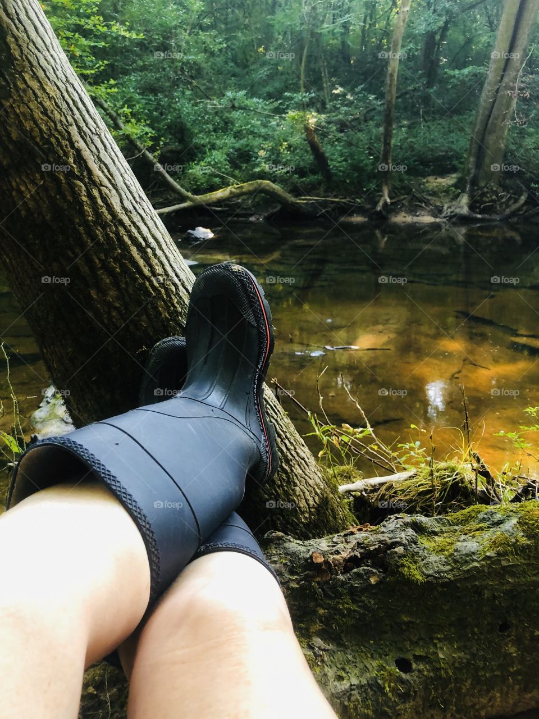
I'm curious how wide the white rock in water near <51, 415> is. [feet]
=> approx. 0.5 ft
Need depth of the white rock in water near <51, 415> from the camera. [feet]
=> approx. 7.4 ft
